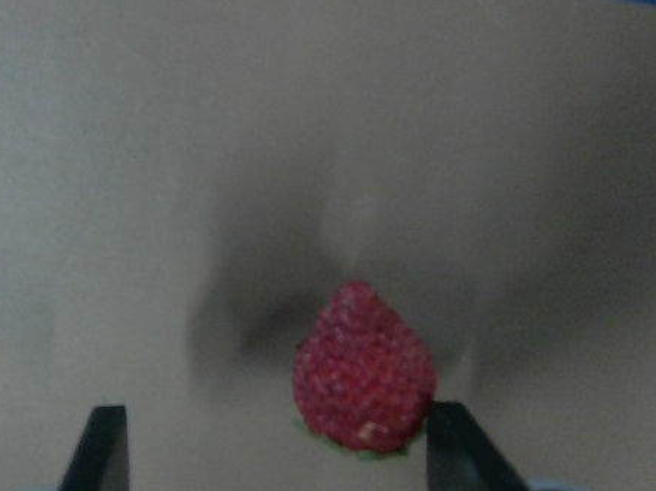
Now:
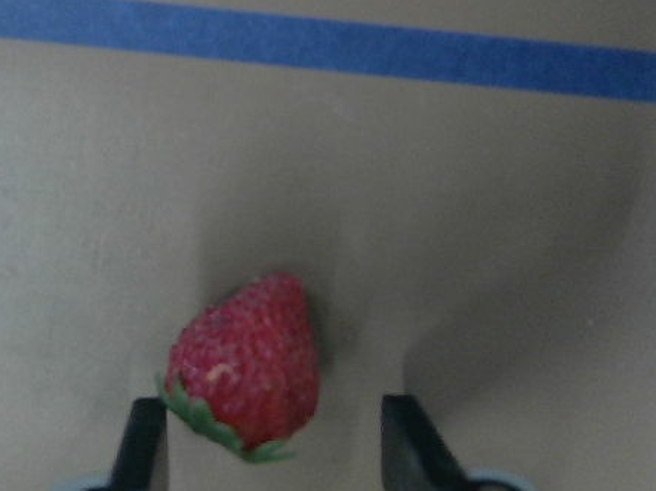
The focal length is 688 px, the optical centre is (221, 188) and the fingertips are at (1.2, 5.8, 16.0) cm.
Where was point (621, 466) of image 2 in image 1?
out of view
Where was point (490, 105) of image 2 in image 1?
[639, 23]
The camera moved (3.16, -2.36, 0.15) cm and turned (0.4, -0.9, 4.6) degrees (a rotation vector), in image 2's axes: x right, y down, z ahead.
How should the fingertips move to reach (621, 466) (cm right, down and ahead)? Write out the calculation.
In image 1: out of view, so can't triangulate
Depth by eye ≈ 16.3 cm
Right of the camera = (x - centre x) * depth / focal length = (621 - 221) * 16.3 / 688 = 9.5 cm
Down from the camera = (y - centre y) * depth / focal length = (466 - 188) * 16.3 / 688 = 6.6 cm
From the fingertips = (right, down, depth) - fingertips = (9.5, 6.6, 16.3) - (1.2, 5.8, 16.0) = (8.3, 0.8, 0.3) cm
Is that point where the fingertips would close? no
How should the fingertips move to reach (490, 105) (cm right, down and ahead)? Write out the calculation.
In image 1: (639, 23)
Lens distortion: small
With the camera's turn undone = (639, 23) rotated by (-0.4, 0.9, -4.6) degrees = (639, -7)
Shift in x = 639 - 490 = 149 px
Pixels from centre = 639 - 221 = 418 px
Depth = (focal length * move right - pixels from centre * move ahead) / shift = (688 * 3.16 - 418 * 0.15) / 149 = (2174.08 - 62.7) / 149 = 2111.38 / 149 = 14.2 cm
Right of the camera = (x - centre x) * depth / focal length = (490 - 221) * 14.2 / 688 = 5.6 cm
Down from the camera = (y - centre y) * depth / focal length = (105 - 188) * 14.2 / 688 = -1.7 cm
From the fingertips = (right, down, depth) - fingertips = (5.6, -1.7, 14.2) - (1.2, 5.8, 16.0) = (4.4, -7.5, -1.8) cm
Is that point where the fingertips would close? no
